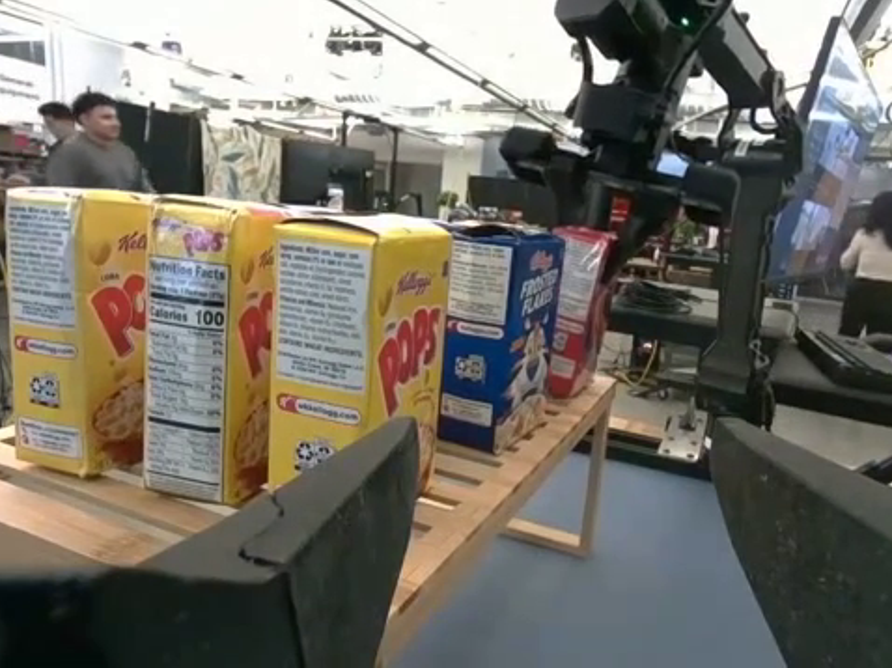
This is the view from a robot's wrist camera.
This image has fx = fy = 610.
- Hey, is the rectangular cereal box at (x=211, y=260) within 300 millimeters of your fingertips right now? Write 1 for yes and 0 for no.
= 1
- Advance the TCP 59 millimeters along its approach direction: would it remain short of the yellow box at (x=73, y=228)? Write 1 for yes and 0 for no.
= 1
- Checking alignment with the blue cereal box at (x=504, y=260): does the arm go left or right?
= left
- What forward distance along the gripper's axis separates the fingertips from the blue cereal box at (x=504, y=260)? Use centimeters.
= 21.4
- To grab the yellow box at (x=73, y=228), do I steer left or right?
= left
